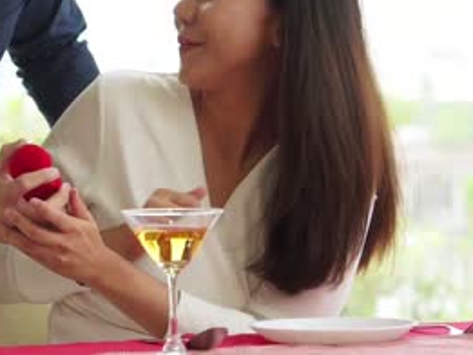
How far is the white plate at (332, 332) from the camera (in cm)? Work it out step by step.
Edges: (252, 328), (412, 328)
Actual span: about 18.9 cm
Apparent span = 412 - 252 = 160 px
Focal length: about 1740 px
Distance from the camera = focal length * actual span / apparent span = 1740 * 18.9 / 160 = 205.5 cm
